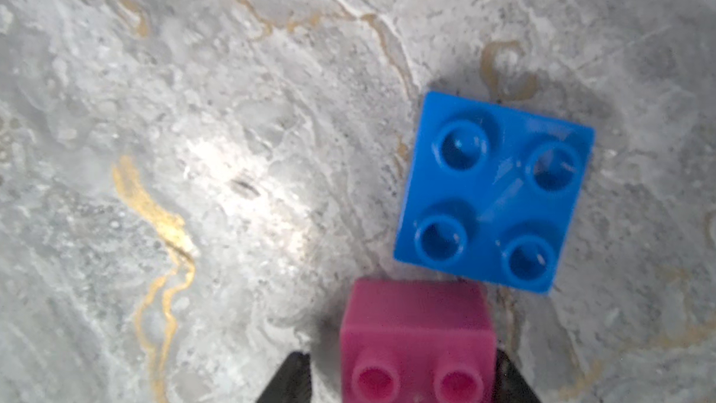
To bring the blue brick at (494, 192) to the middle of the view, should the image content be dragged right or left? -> left
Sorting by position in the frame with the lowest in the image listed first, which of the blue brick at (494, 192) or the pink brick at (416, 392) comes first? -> the pink brick
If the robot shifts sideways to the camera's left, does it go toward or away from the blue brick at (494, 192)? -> away from
